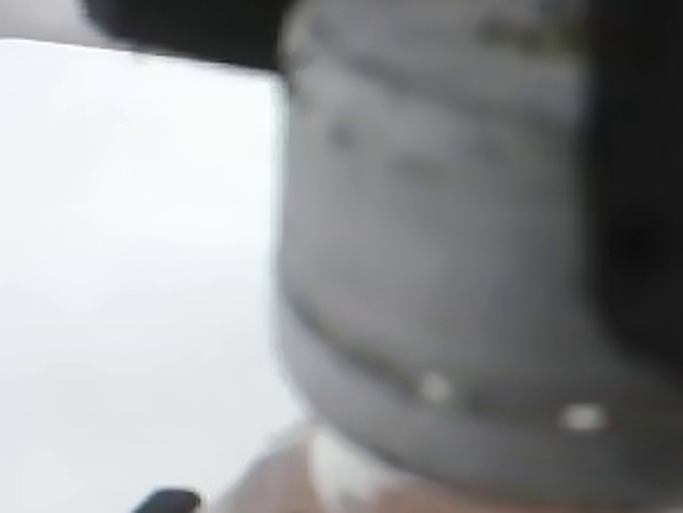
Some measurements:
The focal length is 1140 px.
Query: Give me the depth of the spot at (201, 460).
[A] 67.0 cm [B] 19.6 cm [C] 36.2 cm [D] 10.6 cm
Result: C
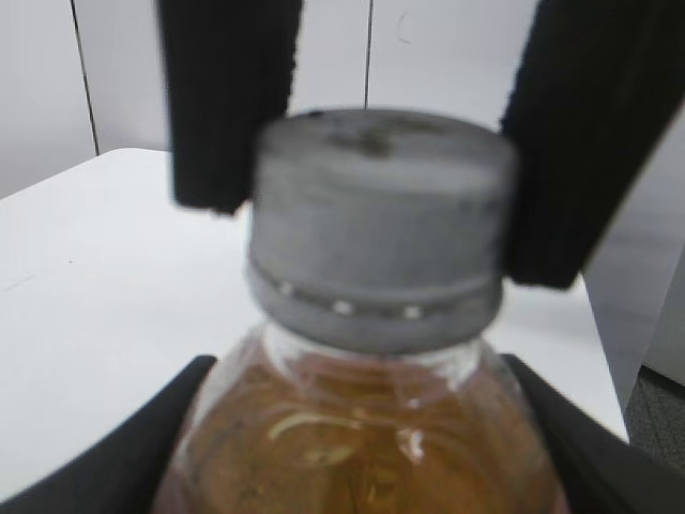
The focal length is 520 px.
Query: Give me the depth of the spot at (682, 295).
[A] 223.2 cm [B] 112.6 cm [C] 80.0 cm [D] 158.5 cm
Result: B
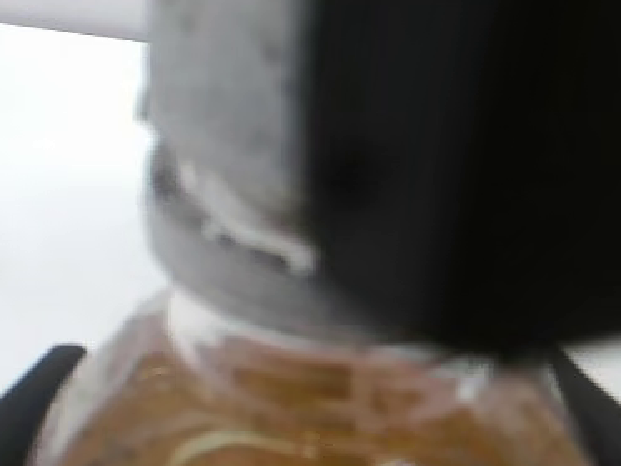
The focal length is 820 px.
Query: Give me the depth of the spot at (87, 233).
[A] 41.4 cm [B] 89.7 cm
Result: A
